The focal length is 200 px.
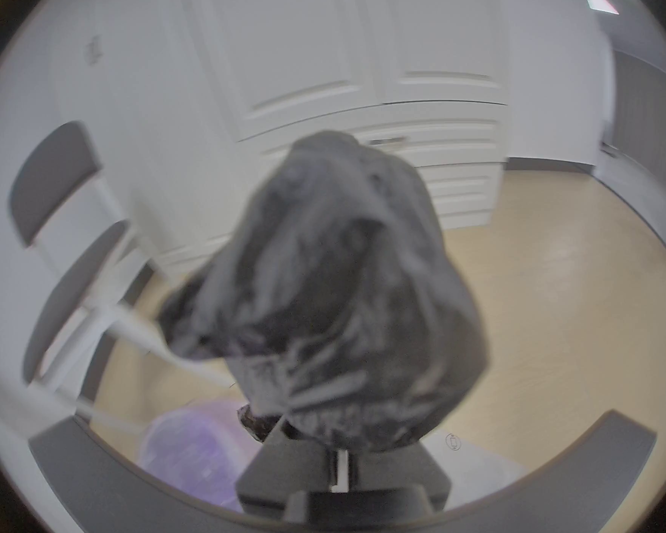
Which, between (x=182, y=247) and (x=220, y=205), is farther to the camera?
(x=182, y=247)

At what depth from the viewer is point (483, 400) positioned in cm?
30.0

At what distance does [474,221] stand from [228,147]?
870 millimetres

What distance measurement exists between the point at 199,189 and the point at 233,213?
0.474ft

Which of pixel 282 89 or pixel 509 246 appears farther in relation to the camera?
pixel 509 246

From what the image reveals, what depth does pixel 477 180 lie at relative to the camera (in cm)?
51.3

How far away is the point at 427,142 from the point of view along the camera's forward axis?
0.45m

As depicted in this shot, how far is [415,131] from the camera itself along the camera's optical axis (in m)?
0.43

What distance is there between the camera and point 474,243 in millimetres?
601

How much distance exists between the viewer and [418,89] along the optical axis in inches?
13.97

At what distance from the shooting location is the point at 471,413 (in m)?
0.29

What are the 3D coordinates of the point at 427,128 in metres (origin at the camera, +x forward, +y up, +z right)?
(0.420, 0.366, 0.250)

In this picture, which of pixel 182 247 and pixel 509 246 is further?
pixel 182 247

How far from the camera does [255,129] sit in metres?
0.44

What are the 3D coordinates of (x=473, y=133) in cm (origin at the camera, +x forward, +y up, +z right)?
(40.8, 37.6, 39.5)

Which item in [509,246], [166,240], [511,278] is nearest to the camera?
[511,278]

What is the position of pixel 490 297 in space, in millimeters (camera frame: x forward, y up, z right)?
(454, -89, 443)

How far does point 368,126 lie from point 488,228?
59.2cm

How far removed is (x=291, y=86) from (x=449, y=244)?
2.228ft

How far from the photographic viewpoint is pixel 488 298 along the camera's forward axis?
455 mm

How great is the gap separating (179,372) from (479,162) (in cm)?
117.0

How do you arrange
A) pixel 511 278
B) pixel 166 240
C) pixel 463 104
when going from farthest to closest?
pixel 166 240
pixel 511 278
pixel 463 104

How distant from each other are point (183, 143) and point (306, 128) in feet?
1.25
